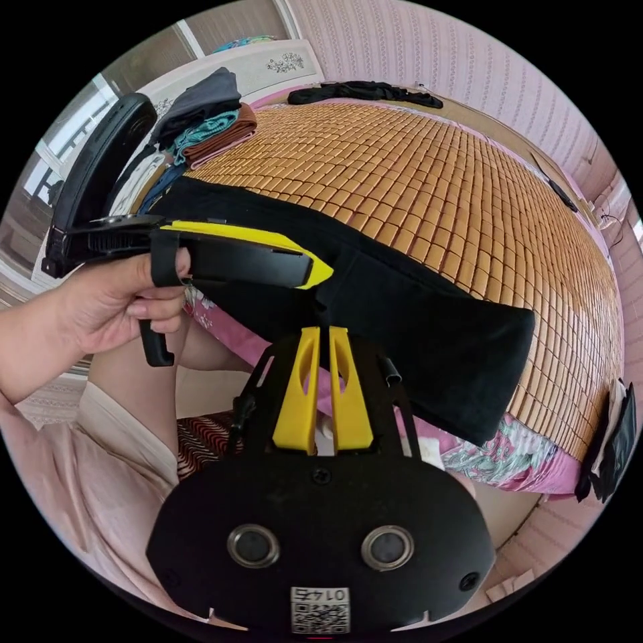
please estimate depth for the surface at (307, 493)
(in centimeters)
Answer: Roughly 3.9 cm.
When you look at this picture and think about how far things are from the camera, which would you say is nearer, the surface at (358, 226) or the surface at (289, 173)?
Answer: The surface at (358, 226).
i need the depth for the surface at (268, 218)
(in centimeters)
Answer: Roughly 23.3 cm.
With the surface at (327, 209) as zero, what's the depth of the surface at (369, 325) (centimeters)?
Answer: Roughly -4.7 cm.
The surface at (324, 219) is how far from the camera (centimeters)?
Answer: Roughly 21.5 cm.
